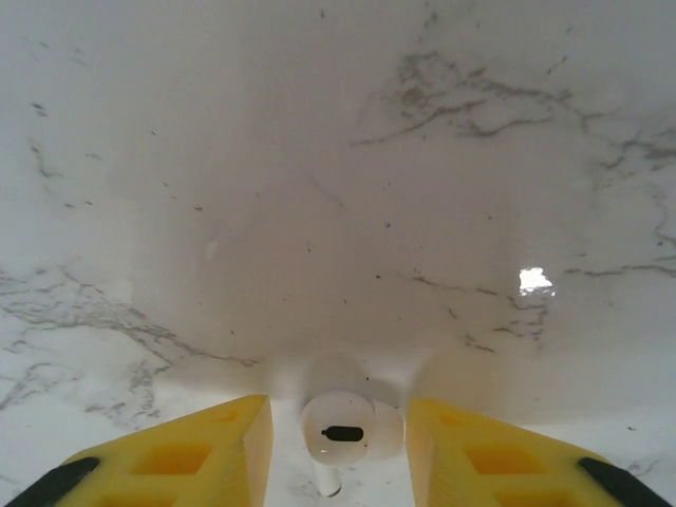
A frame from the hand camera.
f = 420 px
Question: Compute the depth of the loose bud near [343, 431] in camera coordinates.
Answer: Approximately 0.091 m.

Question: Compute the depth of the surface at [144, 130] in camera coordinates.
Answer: Approximately 0.075 m.

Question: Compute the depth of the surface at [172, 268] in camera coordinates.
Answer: Approximately 0.087 m.

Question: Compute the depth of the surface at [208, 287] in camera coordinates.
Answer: Approximately 0.088 m.

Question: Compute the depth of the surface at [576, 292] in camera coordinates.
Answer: Approximately 0.079 m.

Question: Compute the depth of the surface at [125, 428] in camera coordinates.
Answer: Approximately 0.111 m.

